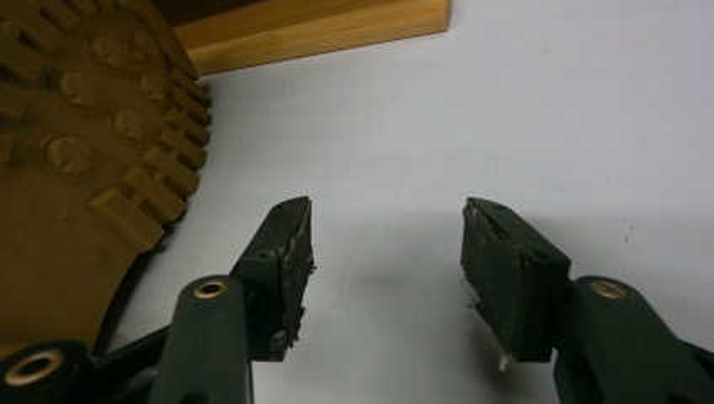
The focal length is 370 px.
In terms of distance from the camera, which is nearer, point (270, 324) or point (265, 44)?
point (270, 324)

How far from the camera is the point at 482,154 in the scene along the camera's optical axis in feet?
0.450

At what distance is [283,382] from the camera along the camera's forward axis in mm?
116

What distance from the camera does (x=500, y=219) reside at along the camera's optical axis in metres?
0.081

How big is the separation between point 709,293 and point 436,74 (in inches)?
4.94

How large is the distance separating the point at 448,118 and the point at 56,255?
155 millimetres

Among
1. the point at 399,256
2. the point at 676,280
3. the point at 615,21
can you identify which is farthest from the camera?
the point at 615,21

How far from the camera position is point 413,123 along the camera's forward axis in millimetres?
159

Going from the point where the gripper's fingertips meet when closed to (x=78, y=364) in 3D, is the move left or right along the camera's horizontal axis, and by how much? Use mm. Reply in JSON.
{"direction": "left", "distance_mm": 50}

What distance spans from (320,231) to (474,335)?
0.223 feet

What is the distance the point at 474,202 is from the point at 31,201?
0.461 ft

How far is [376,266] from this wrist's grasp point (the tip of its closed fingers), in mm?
22

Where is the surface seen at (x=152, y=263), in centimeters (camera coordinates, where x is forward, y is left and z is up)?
(17.1, 9.6, -2.9)

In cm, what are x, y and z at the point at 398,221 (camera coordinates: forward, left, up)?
(13.4, -1.5, -0.7)

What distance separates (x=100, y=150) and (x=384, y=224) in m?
0.116

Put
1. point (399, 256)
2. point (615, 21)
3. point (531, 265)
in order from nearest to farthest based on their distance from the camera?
1. point (531, 265)
2. point (399, 256)
3. point (615, 21)

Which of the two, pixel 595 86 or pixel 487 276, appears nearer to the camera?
pixel 487 276

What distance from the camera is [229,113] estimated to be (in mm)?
219

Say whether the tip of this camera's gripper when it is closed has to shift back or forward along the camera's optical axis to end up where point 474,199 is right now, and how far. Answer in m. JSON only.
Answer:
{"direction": "back", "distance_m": 0.019}

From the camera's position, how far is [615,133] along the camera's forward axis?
122mm

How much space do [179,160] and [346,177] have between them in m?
0.092

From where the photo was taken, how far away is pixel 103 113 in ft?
0.483

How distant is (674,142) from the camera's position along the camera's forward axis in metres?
0.113

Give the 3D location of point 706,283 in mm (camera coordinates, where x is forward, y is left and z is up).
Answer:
(91, -87, -20)

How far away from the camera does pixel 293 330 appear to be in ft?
0.266

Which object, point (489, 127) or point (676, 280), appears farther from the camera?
point (489, 127)

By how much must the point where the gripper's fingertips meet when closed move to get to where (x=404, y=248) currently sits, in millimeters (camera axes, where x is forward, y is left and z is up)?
(15, -8, -10)
